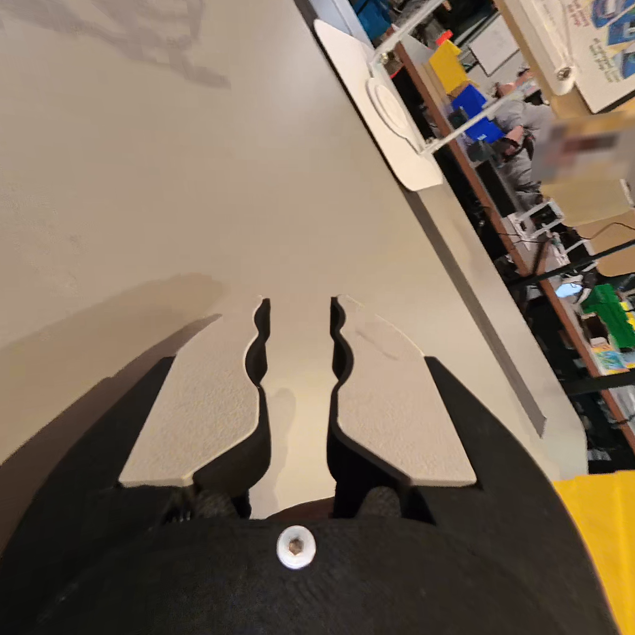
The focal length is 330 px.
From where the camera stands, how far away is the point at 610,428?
1.618 meters

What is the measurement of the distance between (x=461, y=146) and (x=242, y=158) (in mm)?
1539

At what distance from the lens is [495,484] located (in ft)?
0.208

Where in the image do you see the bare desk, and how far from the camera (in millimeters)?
(125, 163), 156 millimeters

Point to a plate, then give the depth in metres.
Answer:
(377, 101), 0.406 metres

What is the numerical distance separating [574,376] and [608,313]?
1.342ft

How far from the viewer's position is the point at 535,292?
5.912 ft

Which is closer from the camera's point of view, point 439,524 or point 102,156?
point 439,524

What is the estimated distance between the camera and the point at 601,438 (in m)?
1.613

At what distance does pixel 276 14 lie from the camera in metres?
0.324

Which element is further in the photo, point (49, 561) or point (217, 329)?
point (217, 329)

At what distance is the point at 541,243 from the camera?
186.7 cm

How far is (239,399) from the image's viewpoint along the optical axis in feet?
0.260

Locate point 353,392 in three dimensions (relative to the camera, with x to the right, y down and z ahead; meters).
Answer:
(0.009, 0.019, 0.082)

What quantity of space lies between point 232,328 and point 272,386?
7.2 centimetres

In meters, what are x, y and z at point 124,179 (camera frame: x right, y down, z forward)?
(-0.093, -0.066, 0.153)

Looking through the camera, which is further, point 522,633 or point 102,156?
point 102,156

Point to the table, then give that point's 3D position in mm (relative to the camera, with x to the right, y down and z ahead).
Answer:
(103, 184), at (-98, -60, 145)

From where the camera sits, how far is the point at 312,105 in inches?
12.17
